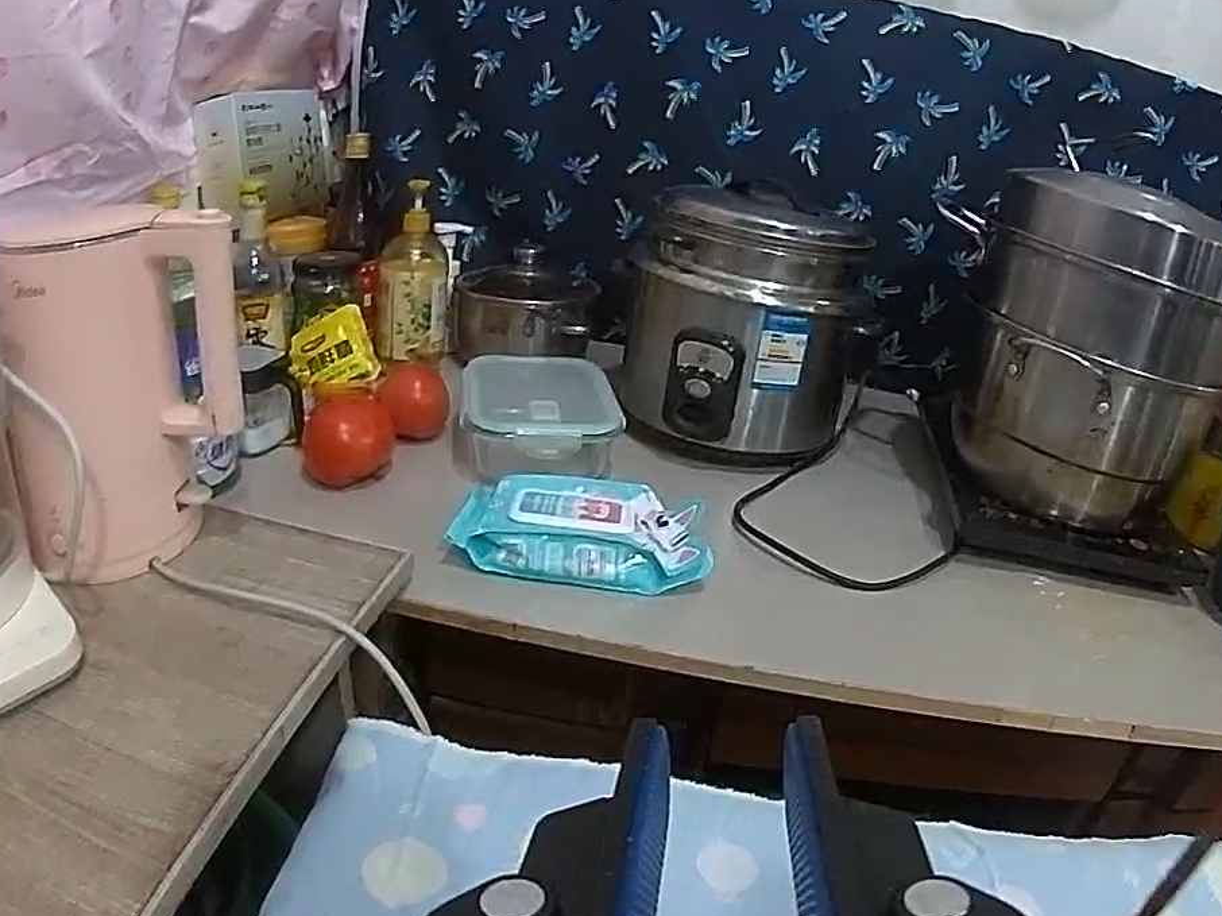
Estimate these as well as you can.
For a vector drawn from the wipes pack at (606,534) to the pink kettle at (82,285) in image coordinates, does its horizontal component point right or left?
left
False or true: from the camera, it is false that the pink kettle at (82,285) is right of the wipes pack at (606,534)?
true
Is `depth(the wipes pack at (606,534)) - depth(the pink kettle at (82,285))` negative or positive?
positive
